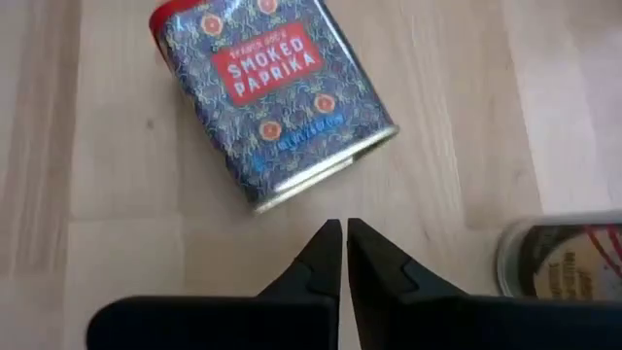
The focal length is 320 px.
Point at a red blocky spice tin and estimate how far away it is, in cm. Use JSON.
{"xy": [258, 53], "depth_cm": 11.3}
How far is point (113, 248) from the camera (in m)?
0.136
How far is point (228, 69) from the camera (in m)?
0.111
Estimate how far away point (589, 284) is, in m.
0.115
